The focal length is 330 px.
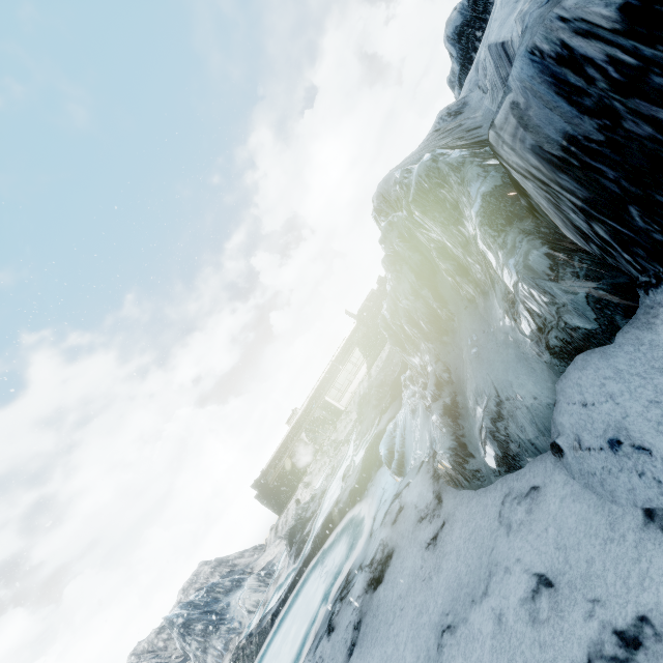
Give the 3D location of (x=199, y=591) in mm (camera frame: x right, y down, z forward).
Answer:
(-12028, 23631, 30188)

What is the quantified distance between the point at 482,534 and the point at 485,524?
15 centimetres

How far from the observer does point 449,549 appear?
580 centimetres

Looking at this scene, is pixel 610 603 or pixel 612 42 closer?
pixel 612 42

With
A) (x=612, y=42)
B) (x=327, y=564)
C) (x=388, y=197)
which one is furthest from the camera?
(x=327, y=564)

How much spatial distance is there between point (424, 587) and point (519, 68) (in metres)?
7.46

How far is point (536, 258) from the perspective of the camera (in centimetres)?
411

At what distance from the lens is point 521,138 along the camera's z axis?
3.42m

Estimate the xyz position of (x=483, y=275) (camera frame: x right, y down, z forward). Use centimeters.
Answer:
(254, -95, 556)

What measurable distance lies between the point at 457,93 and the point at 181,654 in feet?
133

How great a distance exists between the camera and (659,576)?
2670mm

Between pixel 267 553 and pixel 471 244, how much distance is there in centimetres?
3367

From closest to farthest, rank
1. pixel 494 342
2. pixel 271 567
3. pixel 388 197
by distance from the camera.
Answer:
1. pixel 494 342
2. pixel 388 197
3. pixel 271 567

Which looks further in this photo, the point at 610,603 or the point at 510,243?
the point at 510,243

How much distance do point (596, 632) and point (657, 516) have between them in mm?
1131

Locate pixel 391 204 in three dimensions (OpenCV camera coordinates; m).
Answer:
(1.64, -3.49, 9.11)

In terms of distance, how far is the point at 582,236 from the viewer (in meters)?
3.79

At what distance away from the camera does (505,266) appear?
4504mm

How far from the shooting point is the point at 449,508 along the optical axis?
650 centimetres

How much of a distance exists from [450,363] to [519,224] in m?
3.09

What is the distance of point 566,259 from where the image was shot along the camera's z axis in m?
3.96

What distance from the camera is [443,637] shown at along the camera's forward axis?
4637 millimetres

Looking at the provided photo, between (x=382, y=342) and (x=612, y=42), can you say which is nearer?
(x=612, y=42)
